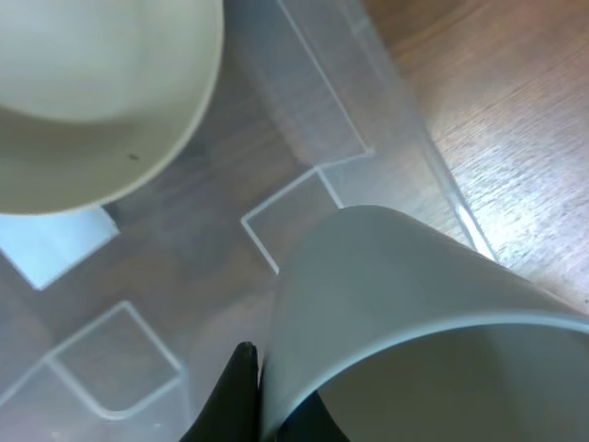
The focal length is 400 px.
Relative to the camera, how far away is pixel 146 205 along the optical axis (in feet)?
0.916

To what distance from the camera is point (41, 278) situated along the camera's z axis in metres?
0.268

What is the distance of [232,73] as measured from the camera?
280 mm

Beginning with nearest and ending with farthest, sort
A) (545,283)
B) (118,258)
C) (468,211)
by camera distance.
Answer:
(118,258) < (468,211) < (545,283)

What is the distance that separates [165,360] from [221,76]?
0.215 meters

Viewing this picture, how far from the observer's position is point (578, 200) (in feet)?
1.200

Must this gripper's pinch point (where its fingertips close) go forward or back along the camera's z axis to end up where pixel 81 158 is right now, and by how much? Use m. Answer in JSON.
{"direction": "forward", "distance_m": 0.141}

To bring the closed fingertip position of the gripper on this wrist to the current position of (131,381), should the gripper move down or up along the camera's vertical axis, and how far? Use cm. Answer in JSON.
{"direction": "down", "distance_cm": 8.8}

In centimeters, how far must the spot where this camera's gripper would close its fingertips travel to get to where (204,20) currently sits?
18.5

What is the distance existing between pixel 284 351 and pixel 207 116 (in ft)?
0.759

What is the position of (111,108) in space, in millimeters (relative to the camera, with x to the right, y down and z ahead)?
(-117, -71, 245)

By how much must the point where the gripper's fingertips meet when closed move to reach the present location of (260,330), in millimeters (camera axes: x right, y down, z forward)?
(-20, 53, 218)

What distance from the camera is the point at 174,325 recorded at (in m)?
0.297

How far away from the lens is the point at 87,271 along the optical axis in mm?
276

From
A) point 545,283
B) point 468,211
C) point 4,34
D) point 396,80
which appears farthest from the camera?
point 545,283

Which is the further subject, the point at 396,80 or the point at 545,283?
the point at 545,283

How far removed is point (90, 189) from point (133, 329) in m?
0.123

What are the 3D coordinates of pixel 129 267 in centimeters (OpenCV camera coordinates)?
(-12.0, 3.4, 28.2)

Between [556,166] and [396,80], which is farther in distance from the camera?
[556,166]

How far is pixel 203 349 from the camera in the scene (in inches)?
12.00

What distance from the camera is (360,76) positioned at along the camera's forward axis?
30.3 centimetres

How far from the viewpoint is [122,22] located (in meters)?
0.232

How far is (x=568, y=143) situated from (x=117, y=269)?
384 millimetres

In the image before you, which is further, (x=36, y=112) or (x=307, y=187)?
(x=307, y=187)

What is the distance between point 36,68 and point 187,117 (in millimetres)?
104

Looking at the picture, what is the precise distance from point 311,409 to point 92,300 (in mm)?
265

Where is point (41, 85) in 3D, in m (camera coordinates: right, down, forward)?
(-0.155, -0.083, 0.232)
